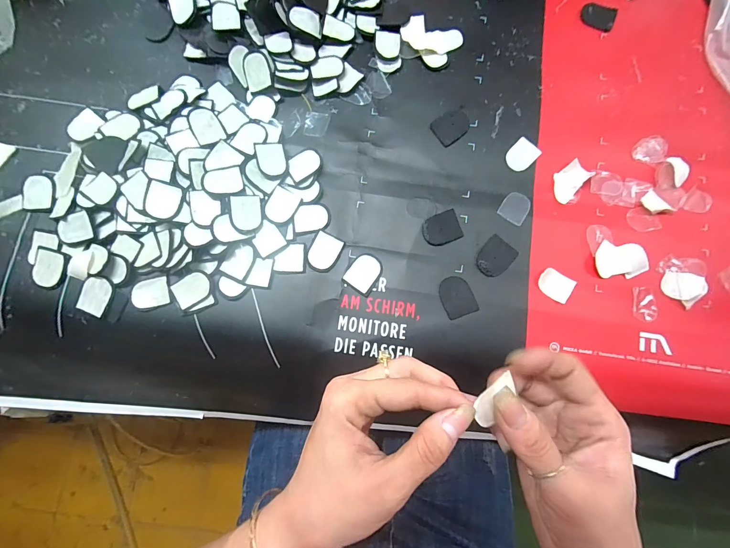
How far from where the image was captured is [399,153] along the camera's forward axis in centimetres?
31.0

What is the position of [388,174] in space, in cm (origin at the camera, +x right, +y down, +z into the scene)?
(2.1, -9.2, 30.8)

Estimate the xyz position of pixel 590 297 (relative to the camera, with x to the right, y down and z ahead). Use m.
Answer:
(0.196, 0.020, 0.289)

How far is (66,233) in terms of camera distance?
284 mm

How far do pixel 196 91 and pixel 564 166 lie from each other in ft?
1.142

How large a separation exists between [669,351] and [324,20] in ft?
1.411

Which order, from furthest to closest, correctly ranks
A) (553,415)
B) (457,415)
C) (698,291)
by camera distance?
(698,291)
(553,415)
(457,415)

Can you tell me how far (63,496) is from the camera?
895 mm

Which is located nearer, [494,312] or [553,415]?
[553,415]

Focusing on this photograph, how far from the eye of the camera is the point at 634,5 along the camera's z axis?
0.339 meters

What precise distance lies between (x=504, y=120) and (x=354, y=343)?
0.250 metres

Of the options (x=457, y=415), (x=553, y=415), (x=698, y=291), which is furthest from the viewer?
(x=698, y=291)

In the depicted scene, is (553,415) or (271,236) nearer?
(553,415)

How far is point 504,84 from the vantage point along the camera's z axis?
1.051 ft

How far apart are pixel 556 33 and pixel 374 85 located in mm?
193

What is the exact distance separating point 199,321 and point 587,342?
33.2 cm

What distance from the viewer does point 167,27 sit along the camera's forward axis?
0.325 meters

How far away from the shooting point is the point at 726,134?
0.312 m

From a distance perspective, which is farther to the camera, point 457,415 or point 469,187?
point 469,187

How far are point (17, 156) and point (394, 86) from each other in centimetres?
35.1

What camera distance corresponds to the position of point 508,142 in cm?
31.2

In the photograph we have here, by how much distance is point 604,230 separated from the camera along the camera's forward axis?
0.975 feet

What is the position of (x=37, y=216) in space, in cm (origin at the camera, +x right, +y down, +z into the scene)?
(-28.8, -5.1, 29.2)
